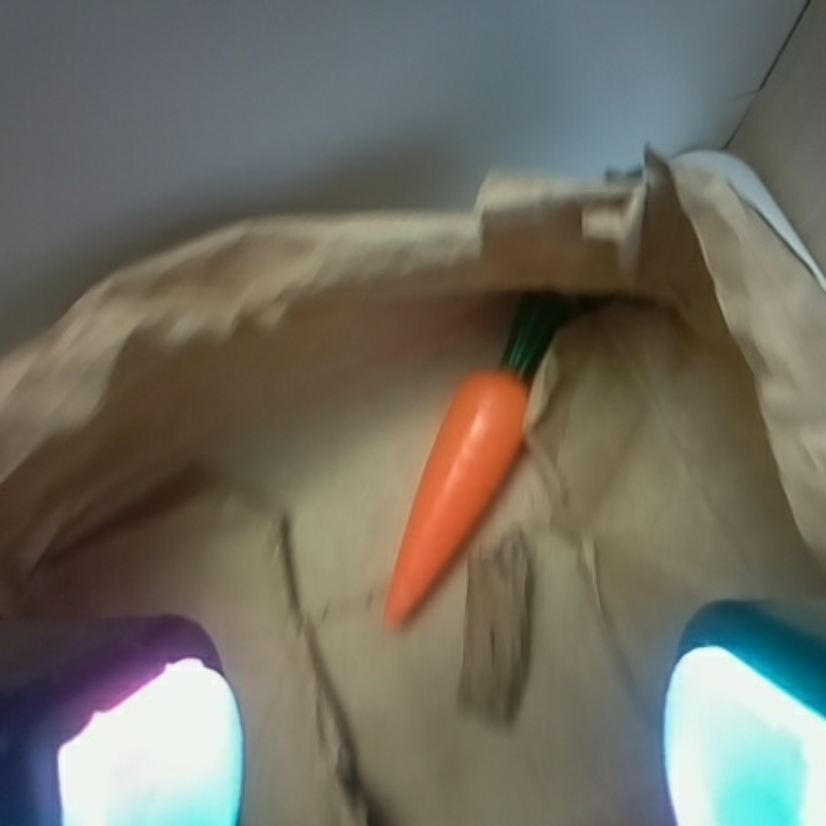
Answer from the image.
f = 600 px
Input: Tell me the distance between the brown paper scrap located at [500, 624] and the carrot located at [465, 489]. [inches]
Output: 1.9 inches
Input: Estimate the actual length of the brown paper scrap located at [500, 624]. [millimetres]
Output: 63 millimetres
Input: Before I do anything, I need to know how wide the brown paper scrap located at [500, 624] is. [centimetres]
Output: 2.3 centimetres
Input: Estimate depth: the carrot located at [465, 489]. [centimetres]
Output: 21.0 centimetres
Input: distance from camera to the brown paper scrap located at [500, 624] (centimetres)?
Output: 20.7 centimetres
